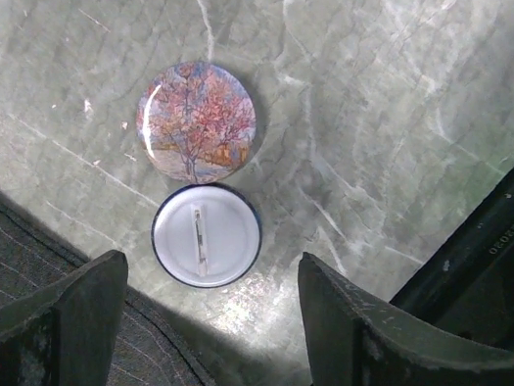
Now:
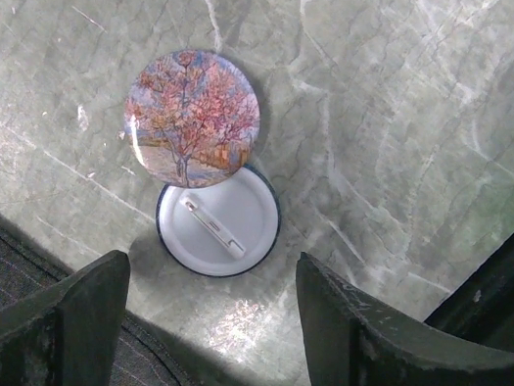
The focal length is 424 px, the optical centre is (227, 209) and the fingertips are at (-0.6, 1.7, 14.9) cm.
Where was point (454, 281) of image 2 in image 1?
[425, 253]
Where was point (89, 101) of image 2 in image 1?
[95, 95]
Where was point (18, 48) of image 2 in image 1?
[29, 47]
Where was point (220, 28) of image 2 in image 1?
[213, 28]
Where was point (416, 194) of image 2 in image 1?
[389, 174]
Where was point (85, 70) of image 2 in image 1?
[91, 66]
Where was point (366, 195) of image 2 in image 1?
[345, 176]
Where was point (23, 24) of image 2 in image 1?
[34, 26]
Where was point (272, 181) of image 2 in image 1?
[261, 165]
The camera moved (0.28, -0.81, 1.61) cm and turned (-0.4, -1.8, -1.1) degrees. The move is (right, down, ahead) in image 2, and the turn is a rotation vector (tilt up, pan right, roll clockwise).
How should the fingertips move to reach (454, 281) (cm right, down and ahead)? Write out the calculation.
Same point in image 1: (425, 253)
Lens distortion: small
With the camera's turn undone = (425, 253) rotated by (0.4, 1.8, 1.1) degrees = (440, 255)
Parallax in y = 255 − 281 = -26 px
Pixels from centre = 255 − 209 = 46 px
Depth = (focal length × move down − pixels from centre × move ahead) ÷ parallax = (424 × (-0.81) − 46 × 1.61) ÷ (-26) = (-343.44 − 74.06) ÷ (-26) = -417.5 ÷ (-26) = 16.1 cm
Right of the camera = (x − centre x) × depth ÷ focal length = (454 − 227) × 16.1 ÷ 424 = 8.6 cm
Down from the camera = (y − centre y) × depth ÷ focal length = (281 − 209) × 16.1 ÷ 424 = 2.7 cm
Offset = (right, down, depth) − fingertips = (8.6, 2.7, 16.1) − (-0.6, 1.7, 14.9) = (9.2, 1.0, 1.2) cm
Would closing now pinch that exact spot? no
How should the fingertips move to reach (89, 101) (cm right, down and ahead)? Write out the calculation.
Same point in image 1: (95, 95)
Lens distortion: small
With the camera's turn undone = (95, 95) rotated by (0.4, 1.8, 1.1) degrees = (111, 91)
Parallax in x = 111 − 89 = 22 px
Pixels from centre = 111 − 227 = -116 px
Depth = (focal length × move right − pixels from centre × move ahead) ÷ parallax = (424 × 0.28 − (-116) × 1.61) ÷ 22 = (118.72 − (-186.76)) ÷ 22 = 305.48 ÷ 22 = 13.9 cm
Right of the camera = (x − centre x) × depth ÷ focal length = (89 − 227) × 13.9 ÷ 424 = -4.5 cm
Down from the camera = (y − centre y) × depth ÷ focal length = (101 − 209) × 13.9 ÷ 424 = -3.5 cm
Offset = (right, down, depth) − fingertips = (-4.5, -3.5, 13.9) − (-0.6, 1.7, 14.9) = (-3.9, -5.2, -1.0) cm
Would closing now pinch that exact spot? no
